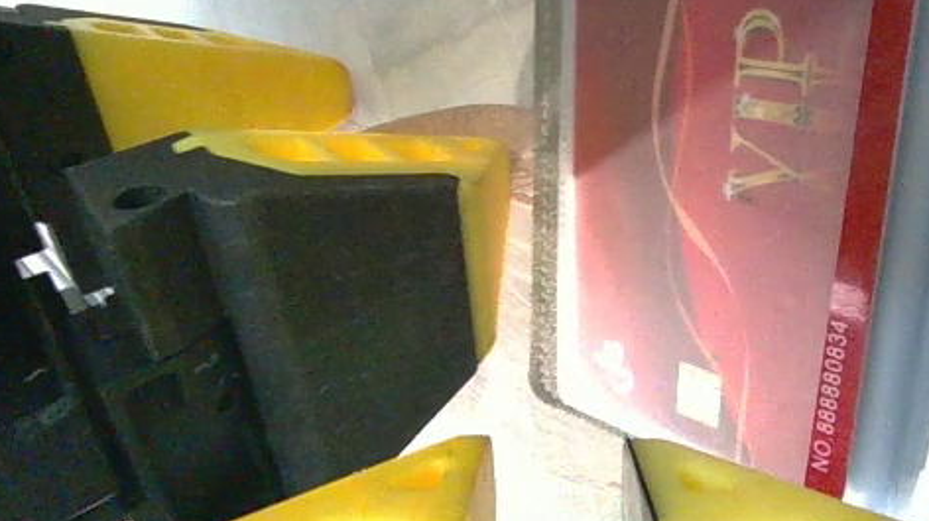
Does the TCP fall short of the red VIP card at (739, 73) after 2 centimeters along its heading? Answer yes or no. yes
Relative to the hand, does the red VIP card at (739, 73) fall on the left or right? right
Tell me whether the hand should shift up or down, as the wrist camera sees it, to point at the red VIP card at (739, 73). up
